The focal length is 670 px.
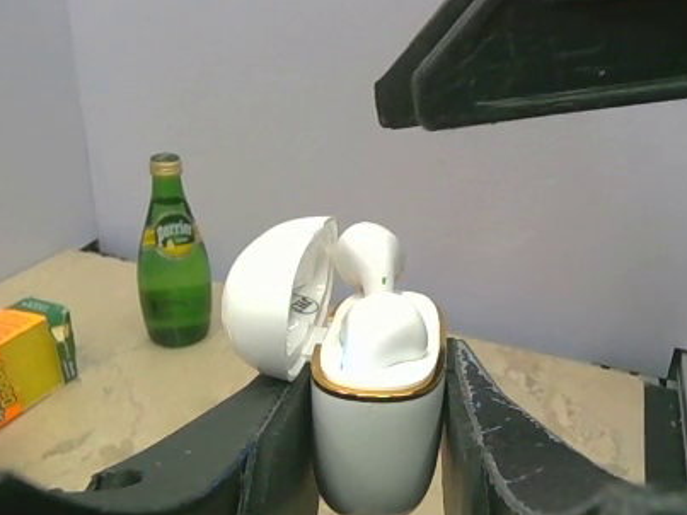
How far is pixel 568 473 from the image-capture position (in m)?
0.074

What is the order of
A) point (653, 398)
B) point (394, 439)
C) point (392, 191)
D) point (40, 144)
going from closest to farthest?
1. point (394, 439)
2. point (653, 398)
3. point (392, 191)
4. point (40, 144)

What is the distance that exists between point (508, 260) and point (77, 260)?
0.516 meters

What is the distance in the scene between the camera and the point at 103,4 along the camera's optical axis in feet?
2.560

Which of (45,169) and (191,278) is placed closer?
(191,278)

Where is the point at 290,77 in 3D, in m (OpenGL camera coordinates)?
(-0.055, 0.193, -0.720)

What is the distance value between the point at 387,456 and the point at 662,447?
0.538 meters

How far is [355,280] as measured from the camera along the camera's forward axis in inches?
5.47

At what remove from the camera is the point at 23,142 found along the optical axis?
78.2 centimetres

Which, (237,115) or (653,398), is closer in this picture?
(653,398)

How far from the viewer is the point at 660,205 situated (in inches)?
24.16

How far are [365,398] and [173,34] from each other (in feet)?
2.412

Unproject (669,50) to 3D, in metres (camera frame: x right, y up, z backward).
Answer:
(0.069, 0.044, -0.134)

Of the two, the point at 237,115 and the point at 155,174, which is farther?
the point at 237,115

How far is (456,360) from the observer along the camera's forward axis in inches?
4.83

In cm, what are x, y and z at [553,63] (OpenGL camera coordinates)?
(4.5, 4.1, -13.7)

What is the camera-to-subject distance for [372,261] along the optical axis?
13.7 cm

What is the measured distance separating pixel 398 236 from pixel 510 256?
0.127 meters

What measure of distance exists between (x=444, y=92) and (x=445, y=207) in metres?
0.574

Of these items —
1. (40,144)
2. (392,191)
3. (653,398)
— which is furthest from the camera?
(40,144)

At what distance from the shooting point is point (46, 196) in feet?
2.718

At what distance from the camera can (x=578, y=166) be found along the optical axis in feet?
2.071

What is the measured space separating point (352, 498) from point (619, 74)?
10.2 centimetres
